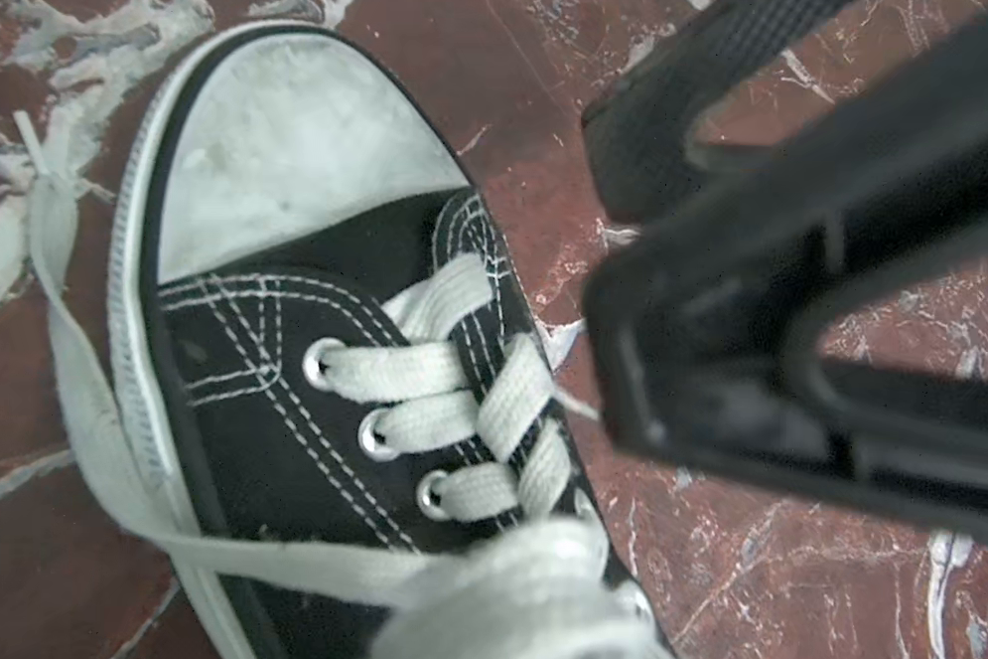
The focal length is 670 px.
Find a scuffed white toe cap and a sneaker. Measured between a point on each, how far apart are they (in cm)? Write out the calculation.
Scuffed white toe cap: at (305, 141), depth ≈ 13.9 cm
Sneaker: at (325, 435), depth ≈ 13.1 cm
Difference in the image plane ≈ 5.6 cm
Depth difference = 13.9 - 13.1 = 0.8 cm
Straight-line distance = √(difference in the image plane² + depth difference²) = √(5.6² + 0.8²) = 5.7 cm
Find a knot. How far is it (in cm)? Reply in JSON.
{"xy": [509, 646], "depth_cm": 8.7}
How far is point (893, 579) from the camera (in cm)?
20.9
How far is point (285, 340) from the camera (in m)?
0.131
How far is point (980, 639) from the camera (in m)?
0.213
